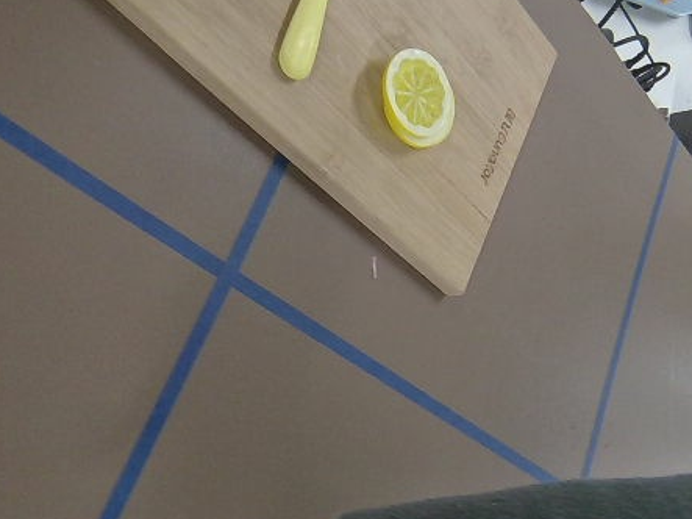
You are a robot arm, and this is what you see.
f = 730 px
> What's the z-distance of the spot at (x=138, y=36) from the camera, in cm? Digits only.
39.5
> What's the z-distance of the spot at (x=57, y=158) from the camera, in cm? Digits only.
36.6
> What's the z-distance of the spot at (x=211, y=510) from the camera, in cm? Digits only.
41.1
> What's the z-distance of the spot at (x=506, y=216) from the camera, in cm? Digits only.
58.5
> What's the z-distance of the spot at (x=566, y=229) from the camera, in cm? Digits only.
63.5
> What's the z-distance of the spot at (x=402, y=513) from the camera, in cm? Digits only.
17.9
